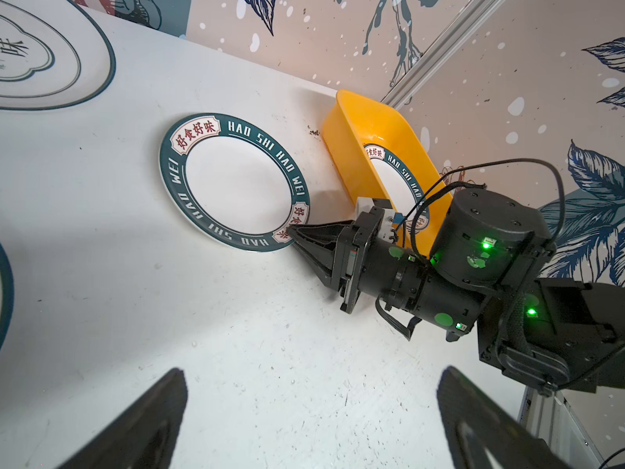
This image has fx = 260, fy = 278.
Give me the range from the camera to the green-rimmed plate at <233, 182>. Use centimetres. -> 31.0 centimeters
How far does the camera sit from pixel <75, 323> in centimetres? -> 18.0 centimeters
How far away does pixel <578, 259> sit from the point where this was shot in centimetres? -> 53.9 centimeters
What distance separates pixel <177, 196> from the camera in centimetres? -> 25.0 centimeters
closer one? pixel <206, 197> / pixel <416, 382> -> pixel <206, 197>
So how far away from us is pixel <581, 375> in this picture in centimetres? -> 20.0 centimeters
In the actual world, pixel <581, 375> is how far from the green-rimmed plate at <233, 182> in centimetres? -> 35.1 centimeters
